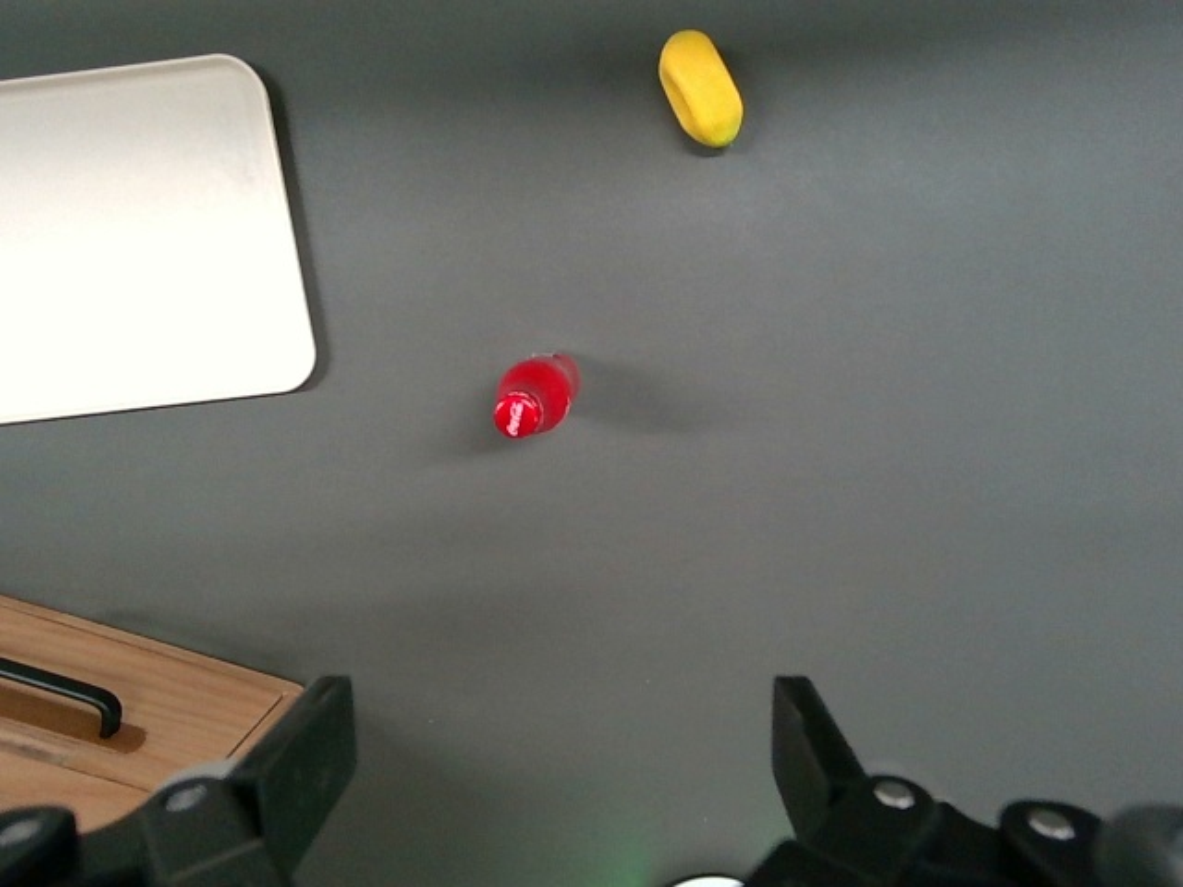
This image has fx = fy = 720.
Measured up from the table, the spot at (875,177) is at 0.000 meters.
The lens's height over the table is 0.611 meters.
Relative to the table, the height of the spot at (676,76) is 0.048 meters.
